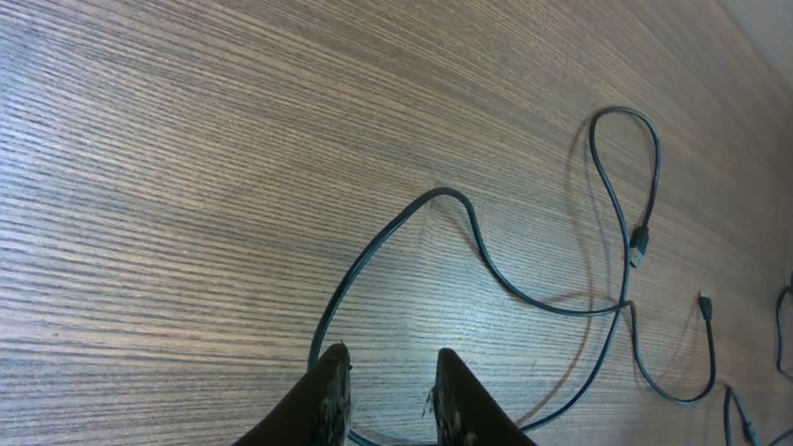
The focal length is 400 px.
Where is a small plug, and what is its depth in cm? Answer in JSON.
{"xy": [639, 239], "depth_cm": 31.4}
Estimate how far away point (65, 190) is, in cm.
13.1
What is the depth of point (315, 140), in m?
0.177
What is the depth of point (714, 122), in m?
0.399
